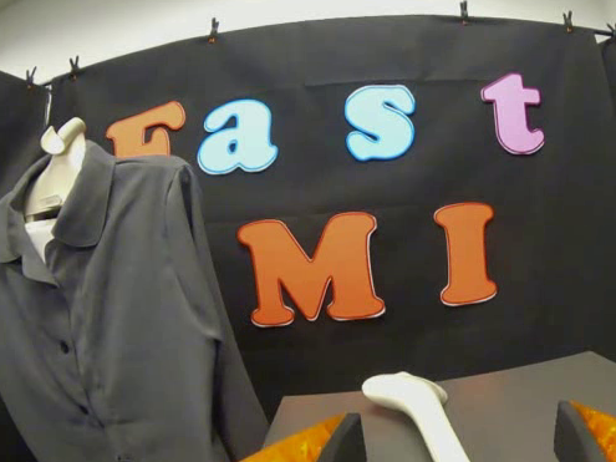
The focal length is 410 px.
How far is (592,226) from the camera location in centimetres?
107.0

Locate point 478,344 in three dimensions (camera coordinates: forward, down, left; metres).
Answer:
(1.129, 0.405, -0.508)

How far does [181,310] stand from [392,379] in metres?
0.319

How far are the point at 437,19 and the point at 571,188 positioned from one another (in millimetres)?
808

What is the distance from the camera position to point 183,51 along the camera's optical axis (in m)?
1.254

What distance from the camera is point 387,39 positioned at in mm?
1177

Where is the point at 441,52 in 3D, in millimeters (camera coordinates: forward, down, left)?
(1155, -668, -379)

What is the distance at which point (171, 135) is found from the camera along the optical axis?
48.31 inches

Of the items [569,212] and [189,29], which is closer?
[569,212]

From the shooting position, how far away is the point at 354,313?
116.2 cm

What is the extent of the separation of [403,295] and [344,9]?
122.7 centimetres

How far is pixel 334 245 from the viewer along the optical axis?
116.6 centimetres

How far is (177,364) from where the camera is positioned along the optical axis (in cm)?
47.0

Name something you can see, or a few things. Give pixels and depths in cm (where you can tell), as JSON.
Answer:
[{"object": "grey cabinet", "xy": [518, 417], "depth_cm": 43.9}, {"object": "dark grey shirt", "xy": [108, 324], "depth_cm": 48.9}, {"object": "pale mannequin bust", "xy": [55, 168]}]

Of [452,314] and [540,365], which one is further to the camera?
[452,314]

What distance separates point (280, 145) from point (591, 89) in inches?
42.29

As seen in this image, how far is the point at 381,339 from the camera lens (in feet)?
3.797

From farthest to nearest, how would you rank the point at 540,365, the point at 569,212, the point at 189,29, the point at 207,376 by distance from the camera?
the point at 189,29
the point at 569,212
the point at 540,365
the point at 207,376
